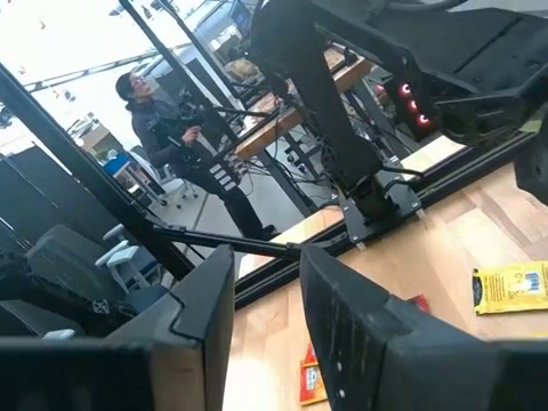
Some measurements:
- depth at the spot at pixel (30, 222): 2557 millimeters
- depth to the spot at pixel (545, 247): 444 millimeters
- distant one of the spot at pixel (315, 389), the spot at pixel (155, 275): the spot at pixel (155, 275)
- the spot at pixel (66, 143) camera range: 593 millimeters
- the spot at pixel (26, 146) depth: 2996 millimeters
- the spot at pixel (332, 105) depth: 508 millimeters
- distance from the spot at pixel (545, 247) to the spot at pixel (26, 146): 3577 millimeters
